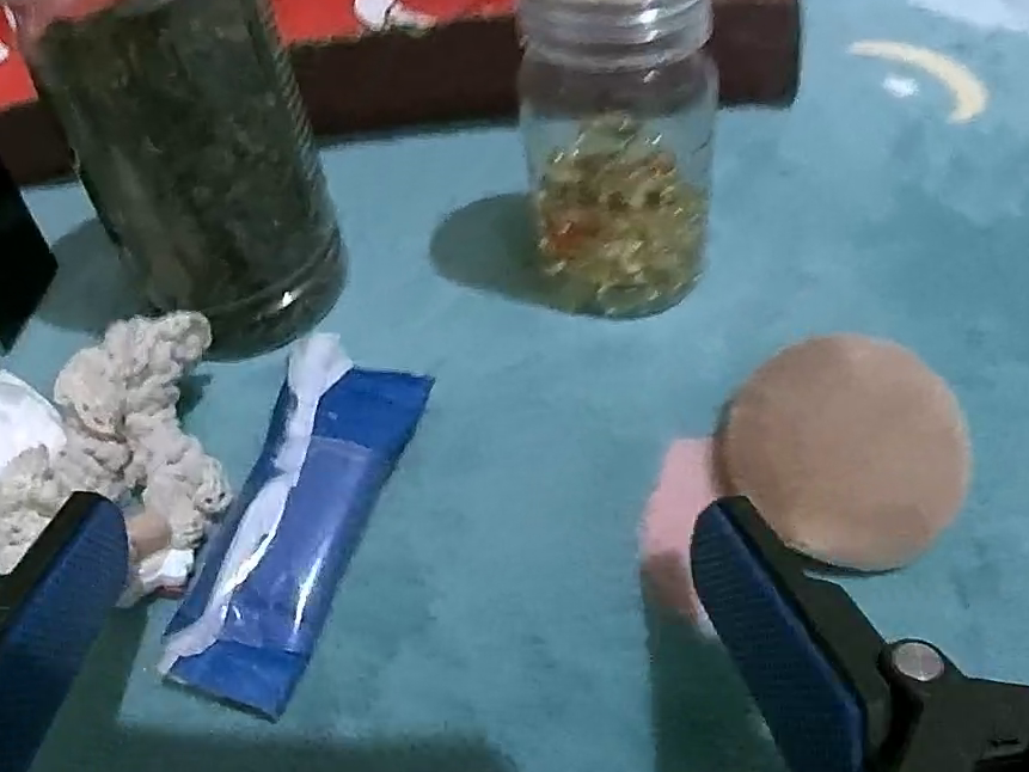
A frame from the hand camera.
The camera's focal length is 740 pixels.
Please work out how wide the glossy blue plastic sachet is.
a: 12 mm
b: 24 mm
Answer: b
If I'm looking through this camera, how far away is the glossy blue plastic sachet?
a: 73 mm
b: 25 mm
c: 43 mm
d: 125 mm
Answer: d
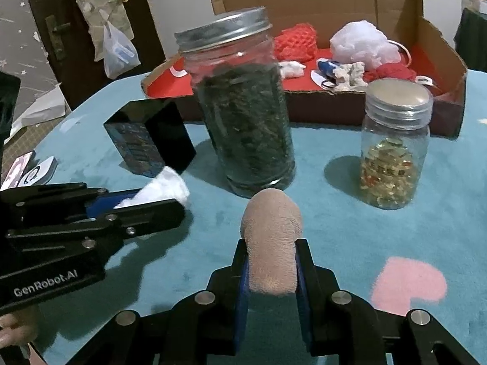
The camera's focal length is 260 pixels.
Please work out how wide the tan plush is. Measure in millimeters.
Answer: 22 mm
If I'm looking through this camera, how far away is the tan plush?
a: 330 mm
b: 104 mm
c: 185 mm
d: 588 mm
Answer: b
